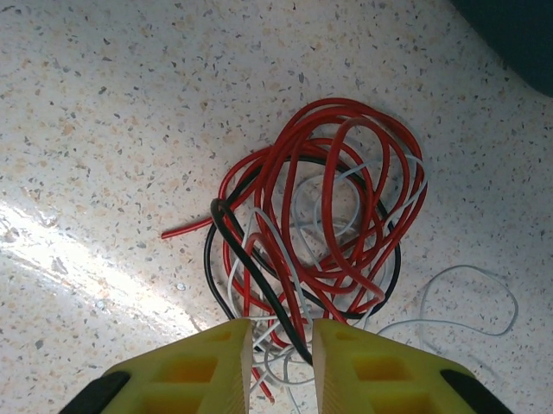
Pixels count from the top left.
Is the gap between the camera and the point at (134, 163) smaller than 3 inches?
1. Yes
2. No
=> 2.
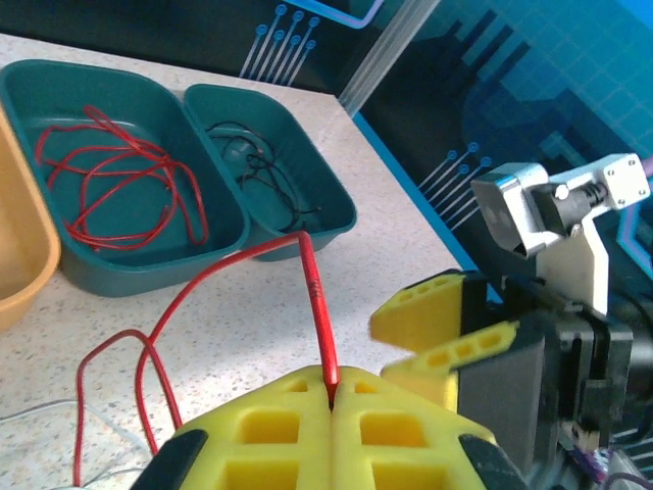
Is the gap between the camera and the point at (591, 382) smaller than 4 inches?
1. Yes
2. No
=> 2.
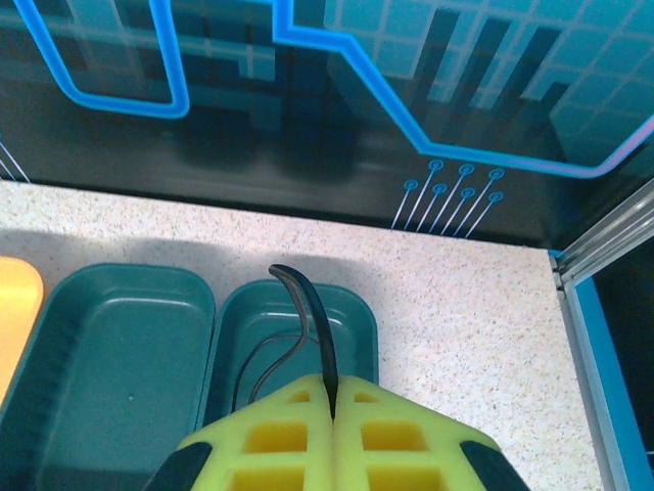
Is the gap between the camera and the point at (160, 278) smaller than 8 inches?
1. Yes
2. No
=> 2.
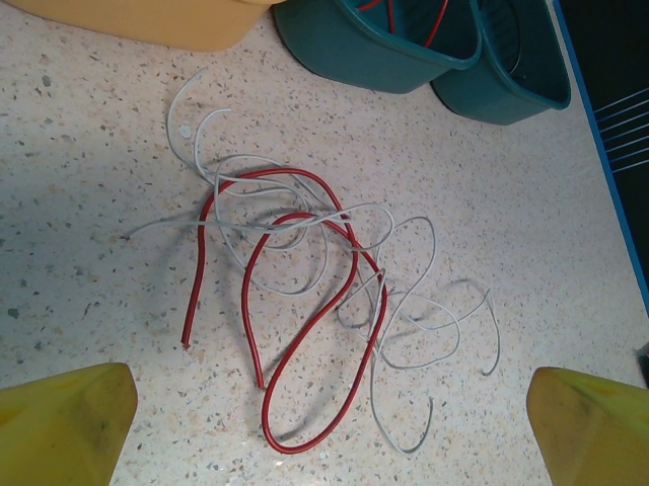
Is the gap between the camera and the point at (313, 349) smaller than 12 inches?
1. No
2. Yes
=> 2.
